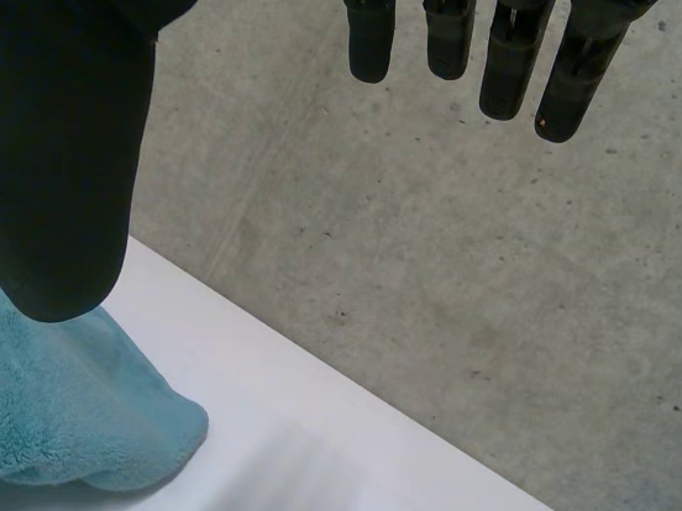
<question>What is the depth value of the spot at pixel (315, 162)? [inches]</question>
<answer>Its depth is about 27.1 inches.</answer>
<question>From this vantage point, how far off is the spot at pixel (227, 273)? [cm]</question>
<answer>Roughly 74.8 centimetres.</answer>
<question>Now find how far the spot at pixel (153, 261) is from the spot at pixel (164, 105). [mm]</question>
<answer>It comes to 236 millimetres.</answer>
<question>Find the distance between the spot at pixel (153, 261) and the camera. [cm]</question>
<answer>It's about 74.3 centimetres away.</answer>
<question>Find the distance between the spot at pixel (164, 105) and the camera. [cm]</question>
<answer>Around 73.7 centimetres.</answer>
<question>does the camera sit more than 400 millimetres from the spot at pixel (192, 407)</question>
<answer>Yes.</answer>
